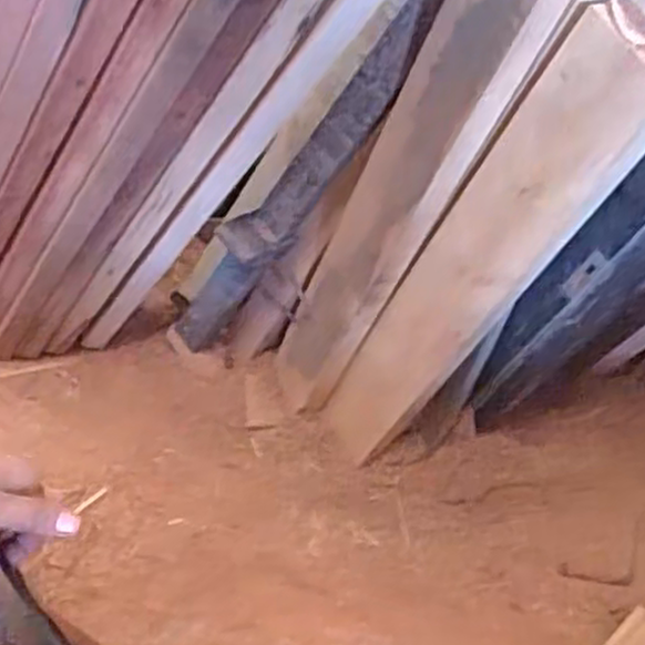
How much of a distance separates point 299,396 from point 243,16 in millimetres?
583

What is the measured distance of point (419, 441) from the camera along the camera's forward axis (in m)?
1.199

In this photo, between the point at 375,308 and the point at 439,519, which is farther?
the point at 439,519

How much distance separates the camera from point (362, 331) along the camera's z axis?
1084 mm

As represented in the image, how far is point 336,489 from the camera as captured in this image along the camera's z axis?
1218mm

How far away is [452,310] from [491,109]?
244 mm

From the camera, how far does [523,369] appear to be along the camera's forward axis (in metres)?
1.064

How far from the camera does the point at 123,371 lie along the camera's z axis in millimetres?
1344

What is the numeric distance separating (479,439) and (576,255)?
0.389 meters

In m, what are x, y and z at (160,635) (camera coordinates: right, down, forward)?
(-0.228, 0.442, 1.171)

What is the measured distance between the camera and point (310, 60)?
0.863 m

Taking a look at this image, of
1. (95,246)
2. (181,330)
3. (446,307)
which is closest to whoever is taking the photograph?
(446,307)

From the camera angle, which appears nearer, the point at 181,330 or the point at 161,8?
the point at 161,8

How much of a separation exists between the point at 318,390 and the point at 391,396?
136 millimetres

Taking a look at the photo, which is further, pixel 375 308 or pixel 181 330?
pixel 181 330

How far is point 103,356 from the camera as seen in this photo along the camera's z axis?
1359 mm

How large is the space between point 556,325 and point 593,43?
35.1 cm

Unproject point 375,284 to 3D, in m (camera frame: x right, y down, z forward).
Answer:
(0.064, -0.045, 1.014)

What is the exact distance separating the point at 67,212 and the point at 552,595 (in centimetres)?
83.0

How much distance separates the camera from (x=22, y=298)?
124.1 centimetres

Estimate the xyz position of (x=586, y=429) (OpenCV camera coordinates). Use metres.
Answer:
(0.383, 0.156, 1.202)

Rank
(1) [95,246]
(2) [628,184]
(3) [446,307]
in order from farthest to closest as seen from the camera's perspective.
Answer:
1. (1) [95,246]
2. (3) [446,307]
3. (2) [628,184]

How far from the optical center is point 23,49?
0.896 metres
